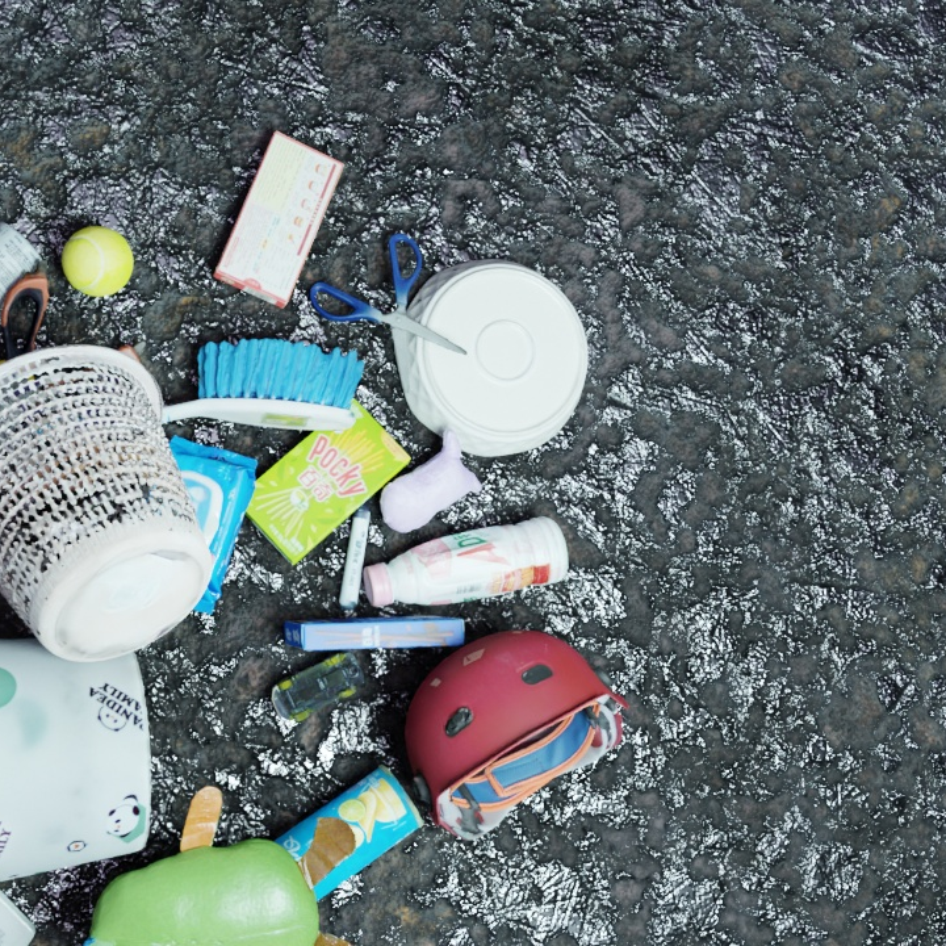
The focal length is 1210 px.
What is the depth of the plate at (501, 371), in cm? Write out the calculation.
Opposite edges: (395, 354), (588, 354)
Physical span across the view ≈ 19.6 cm
Apparent span = 588 − 395 = 193 px
Distance from the camera = focal length × physical span ÷ apparent span = 1210 × 19.6 ÷ 193 = 122.9 cm
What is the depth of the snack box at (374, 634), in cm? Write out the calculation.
Opposite edges: (284, 636), (464, 630)
Physical span across the view ≈ 17.2 cm
Apparent span = √((464 − 284)² + (636 − 630)²) = 180 px
Distance from the camera = focal length × physical span ÷ apparent span = 1210 × 17.2 ÷ 180 = 115.6 cm
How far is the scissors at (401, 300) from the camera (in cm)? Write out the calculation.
Opposite edges: (401, 232), (456, 353)
Physical span across the view ≈ 13.1 cm
Apparent span = √((456 − 401)² + (353 − 232)²) = 133 px
Distance from the camera = focal length × physical span ÷ apparent span = 1210 × 13.1 ÷ 133 = 119.2 cm
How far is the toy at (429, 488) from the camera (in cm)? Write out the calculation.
Opposite edges: (379, 509), (461, 457)
Physical span across the view ≈ 9.7 cm
Apparent span = √((461 − 379)² + (509 − 457)²) = 97 px
Distance from the camera = focal length × physical span ÷ apparent span = 1210 × 9.7 ÷ 97 = 121.0 cm
